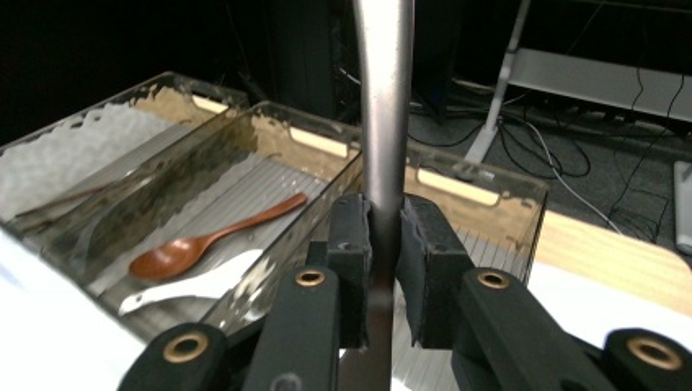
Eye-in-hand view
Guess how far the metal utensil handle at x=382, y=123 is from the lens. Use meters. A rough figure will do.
I'd say 0.08 meters.
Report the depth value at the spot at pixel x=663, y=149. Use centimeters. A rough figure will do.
About 149 centimeters from the camera.
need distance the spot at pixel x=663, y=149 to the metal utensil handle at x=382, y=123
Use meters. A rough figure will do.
1.95 meters or so.
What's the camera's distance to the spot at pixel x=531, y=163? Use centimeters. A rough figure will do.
Maybe 147 centimeters.
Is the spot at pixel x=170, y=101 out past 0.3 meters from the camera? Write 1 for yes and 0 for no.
1
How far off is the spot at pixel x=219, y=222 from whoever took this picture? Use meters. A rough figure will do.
It's roughly 0.38 meters from the lens.
